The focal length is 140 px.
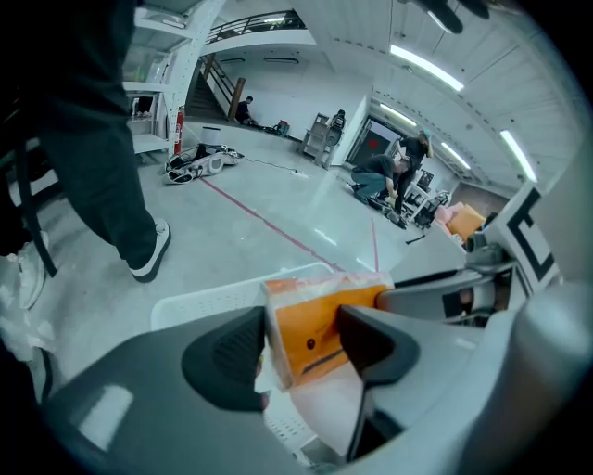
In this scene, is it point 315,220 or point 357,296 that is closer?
point 357,296

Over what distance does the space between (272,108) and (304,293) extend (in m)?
5.061

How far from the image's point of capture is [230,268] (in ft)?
1.459

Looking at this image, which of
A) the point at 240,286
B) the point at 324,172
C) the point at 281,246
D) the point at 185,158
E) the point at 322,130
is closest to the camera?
the point at 240,286

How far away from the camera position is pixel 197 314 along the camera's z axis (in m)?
0.196

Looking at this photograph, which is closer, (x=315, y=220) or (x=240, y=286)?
(x=240, y=286)

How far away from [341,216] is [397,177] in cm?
204.6

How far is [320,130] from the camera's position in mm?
3188

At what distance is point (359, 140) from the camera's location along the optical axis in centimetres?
512.3

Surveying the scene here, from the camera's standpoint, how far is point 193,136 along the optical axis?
109.7 centimetres

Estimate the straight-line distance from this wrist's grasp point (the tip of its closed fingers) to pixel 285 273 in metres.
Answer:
0.166

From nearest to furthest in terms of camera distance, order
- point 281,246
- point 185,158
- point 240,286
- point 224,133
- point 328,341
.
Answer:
1. point 328,341
2. point 240,286
3. point 281,246
4. point 185,158
5. point 224,133

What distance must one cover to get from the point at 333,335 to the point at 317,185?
171.1cm

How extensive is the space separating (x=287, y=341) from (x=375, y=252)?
1028mm

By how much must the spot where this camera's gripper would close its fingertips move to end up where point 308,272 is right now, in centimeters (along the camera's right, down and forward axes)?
(1.1, 2.9, 20.7)

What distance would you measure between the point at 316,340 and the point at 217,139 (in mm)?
1857

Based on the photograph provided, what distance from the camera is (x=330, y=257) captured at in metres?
0.697

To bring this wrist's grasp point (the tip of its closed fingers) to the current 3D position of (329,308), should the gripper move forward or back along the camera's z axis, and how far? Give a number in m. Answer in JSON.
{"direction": "back", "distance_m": 0.023}

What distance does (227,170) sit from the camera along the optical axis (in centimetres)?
102.7

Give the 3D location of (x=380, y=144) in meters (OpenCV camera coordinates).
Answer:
(3.620, -4.180, 5.090)

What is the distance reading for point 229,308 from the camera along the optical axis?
0.784ft

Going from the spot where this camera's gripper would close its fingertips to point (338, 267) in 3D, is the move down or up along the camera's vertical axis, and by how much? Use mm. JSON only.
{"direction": "down", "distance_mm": 97}

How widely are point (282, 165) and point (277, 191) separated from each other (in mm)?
913

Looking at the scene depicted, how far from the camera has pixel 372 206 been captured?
1.988m

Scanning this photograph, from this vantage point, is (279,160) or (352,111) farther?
(352,111)

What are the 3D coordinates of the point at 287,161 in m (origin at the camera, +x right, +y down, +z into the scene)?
(-0.190, -1.179, 2.029)

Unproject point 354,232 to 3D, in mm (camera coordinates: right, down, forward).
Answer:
(423, -36, 1041)
